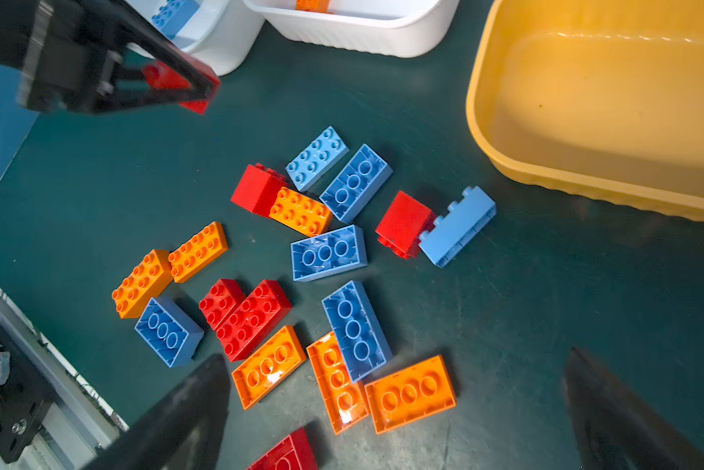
After a 9.7cm push forward along its pointing axis, is the end effector still shy of the red brick at (174, 80)?
Answer: Yes
Which way, and how far, should the hand shift sideways to be centered on the yellow tub at (478, 109) (centimetres)? Round it.
Answer: From here, 7cm to the right.
Where does the red brick at (174, 80) sit laterally compared with the fingertips (centimetres)? Round it.
Answer: Best guess: 16cm to the left.
